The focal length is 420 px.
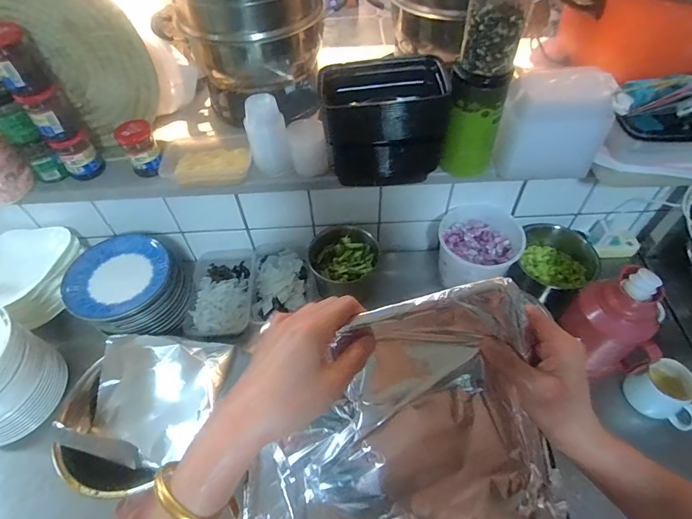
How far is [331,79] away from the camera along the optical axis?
2.265ft

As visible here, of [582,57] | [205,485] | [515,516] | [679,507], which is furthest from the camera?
[582,57]

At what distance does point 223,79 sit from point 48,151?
35.7cm

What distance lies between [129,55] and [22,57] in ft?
0.500

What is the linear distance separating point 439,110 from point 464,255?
311 millimetres

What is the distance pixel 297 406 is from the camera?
0.999ft

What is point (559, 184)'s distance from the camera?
0.936 metres

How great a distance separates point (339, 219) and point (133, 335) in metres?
0.476

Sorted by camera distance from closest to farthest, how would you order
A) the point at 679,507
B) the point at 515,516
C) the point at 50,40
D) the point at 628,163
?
1. the point at 679,507
2. the point at 515,516
3. the point at 50,40
4. the point at 628,163

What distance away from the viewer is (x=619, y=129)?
0.725 meters

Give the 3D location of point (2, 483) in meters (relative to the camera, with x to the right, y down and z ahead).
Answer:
(-0.608, 0.397, 0.737)

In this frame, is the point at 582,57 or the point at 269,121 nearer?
the point at 269,121

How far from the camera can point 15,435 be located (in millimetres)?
767

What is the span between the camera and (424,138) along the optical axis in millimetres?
722

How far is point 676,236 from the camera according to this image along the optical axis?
93.3 centimetres

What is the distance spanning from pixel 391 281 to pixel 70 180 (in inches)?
28.29

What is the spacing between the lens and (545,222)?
965 mm

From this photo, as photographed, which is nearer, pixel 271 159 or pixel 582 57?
pixel 271 159

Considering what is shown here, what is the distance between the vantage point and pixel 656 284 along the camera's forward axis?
683 millimetres

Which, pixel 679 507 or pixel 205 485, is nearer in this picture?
pixel 205 485

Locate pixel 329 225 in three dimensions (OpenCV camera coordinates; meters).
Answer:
(-0.037, -0.076, 0.930)

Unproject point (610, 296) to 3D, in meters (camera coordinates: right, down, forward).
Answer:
(0.453, 0.063, 0.714)

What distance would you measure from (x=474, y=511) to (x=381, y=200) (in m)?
0.606
